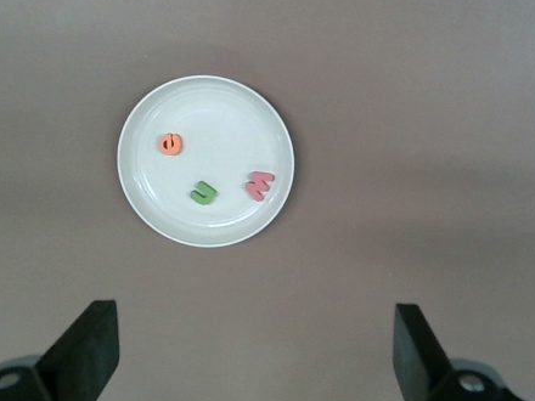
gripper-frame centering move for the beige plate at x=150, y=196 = Left 6.0 inches; down 1.9 inches
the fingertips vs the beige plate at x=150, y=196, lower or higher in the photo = Lower
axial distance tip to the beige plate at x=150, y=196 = 15.2 inches
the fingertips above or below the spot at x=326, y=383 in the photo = Above
